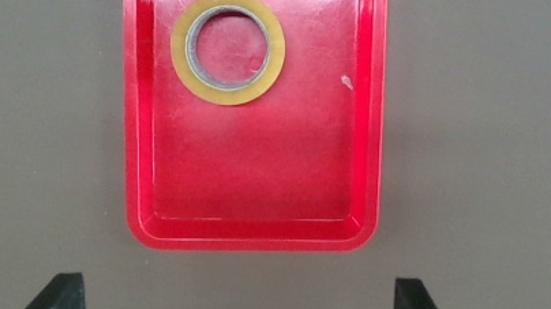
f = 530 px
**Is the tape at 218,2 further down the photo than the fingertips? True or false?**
False.

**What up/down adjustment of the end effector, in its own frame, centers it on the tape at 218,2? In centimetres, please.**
You'd move 11.2 centimetres up.

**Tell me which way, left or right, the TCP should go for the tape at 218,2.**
Pretty sure it's left.

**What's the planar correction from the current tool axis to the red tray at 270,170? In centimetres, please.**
Go 0.6 centimetres right and 6.8 centimetres down.

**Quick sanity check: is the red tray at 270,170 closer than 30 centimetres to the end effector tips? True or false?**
false

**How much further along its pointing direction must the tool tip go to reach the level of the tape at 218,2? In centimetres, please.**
36.4 centimetres from the fingertips.

